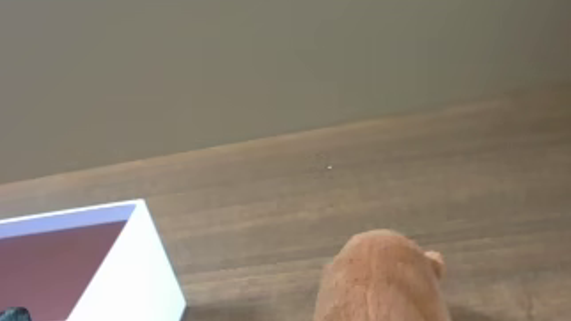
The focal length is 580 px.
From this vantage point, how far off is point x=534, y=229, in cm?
It's 39.8 cm away.
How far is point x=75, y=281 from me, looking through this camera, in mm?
It's 424 mm away.
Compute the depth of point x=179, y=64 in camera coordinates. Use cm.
61.6 cm from the camera.
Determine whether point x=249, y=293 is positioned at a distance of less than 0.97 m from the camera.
yes
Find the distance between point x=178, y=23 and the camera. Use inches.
Roughly 23.4 in.
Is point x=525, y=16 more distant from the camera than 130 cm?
no
